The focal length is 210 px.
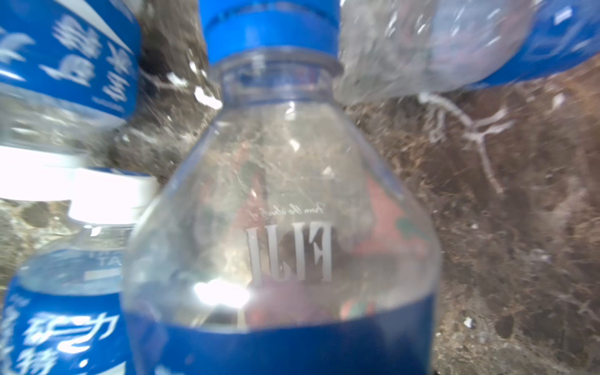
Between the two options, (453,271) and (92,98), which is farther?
(453,271)

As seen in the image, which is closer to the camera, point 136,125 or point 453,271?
point 136,125

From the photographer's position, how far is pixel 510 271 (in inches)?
6.07

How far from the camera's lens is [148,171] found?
0.13 m

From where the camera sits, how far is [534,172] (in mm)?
148

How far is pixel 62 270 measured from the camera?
82 mm

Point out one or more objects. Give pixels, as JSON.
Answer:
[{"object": "blue-capped clear bottle", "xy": [282, 211]}]

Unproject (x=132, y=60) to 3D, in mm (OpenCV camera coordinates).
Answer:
(-80, -61, 102)

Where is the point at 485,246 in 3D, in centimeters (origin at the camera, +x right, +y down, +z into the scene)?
(13.5, 3.5, 15.1)

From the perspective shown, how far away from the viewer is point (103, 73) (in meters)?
0.09

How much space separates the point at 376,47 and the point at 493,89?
116 millimetres

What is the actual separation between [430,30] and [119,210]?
0.14m

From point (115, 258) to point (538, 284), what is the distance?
27.0cm

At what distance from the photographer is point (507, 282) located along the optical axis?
0.15 m

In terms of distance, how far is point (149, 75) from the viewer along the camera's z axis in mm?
128

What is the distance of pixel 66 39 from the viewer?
0.256 ft

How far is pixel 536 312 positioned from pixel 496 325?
0.107 ft

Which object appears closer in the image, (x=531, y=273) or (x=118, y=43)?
(x=118, y=43)
